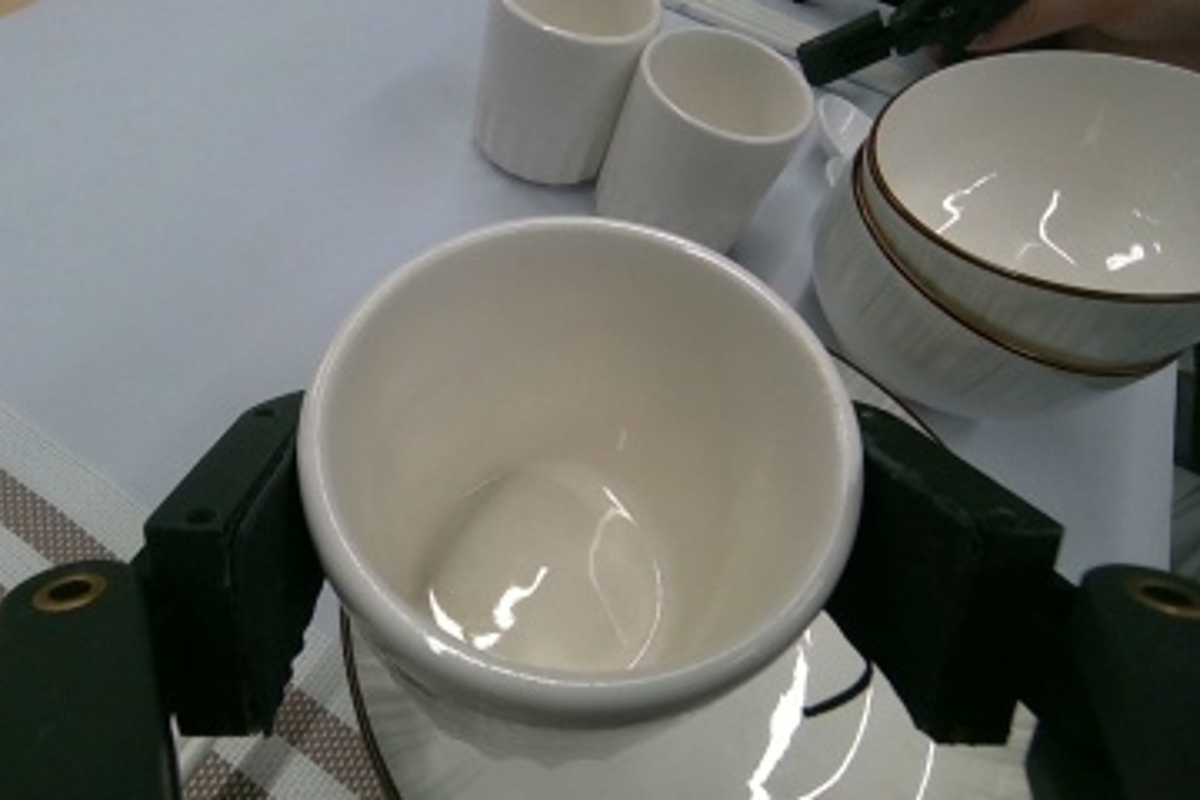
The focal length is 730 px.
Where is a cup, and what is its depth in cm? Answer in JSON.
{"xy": [705, 161], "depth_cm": 24.0}
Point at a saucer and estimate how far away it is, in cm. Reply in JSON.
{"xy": [808, 735], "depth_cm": 19.0}
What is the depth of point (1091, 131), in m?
0.242
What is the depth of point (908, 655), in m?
0.075
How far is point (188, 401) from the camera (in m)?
0.225
